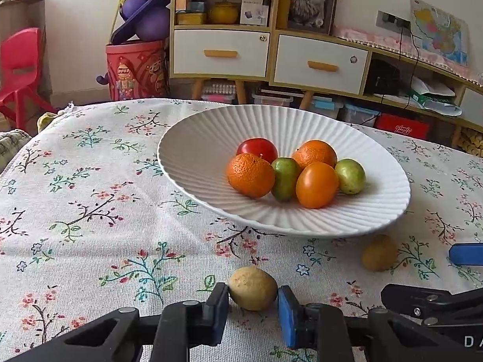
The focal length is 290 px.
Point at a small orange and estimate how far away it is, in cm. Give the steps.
Location: (249, 174)
Opposite edges: (227, 164), (272, 186)
Size in the image = √((272 - 227)² + (186 - 164)²) = 50 px
Physical size ≈ 3.7 cm
Distance from the camera = focal length × physical size / size in the image = 290 × 3.7 / 50 = 21.5 cm
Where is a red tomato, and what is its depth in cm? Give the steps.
Location: (260, 145)
Opposite edges: (240, 144), (277, 153)
Size in the image = √((277 - 240)² + (153 - 144)²) = 38 px
Physical size ≈ 3.3 cm
Distance from the camera = focal length × physical size / size in the image = 290 × 3.3 / 38 = 25.2 cm
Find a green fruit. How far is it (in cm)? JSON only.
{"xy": [352, 175], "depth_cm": 22.0}
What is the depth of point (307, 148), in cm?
23.9
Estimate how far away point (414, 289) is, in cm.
15.2
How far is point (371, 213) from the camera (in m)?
0.20
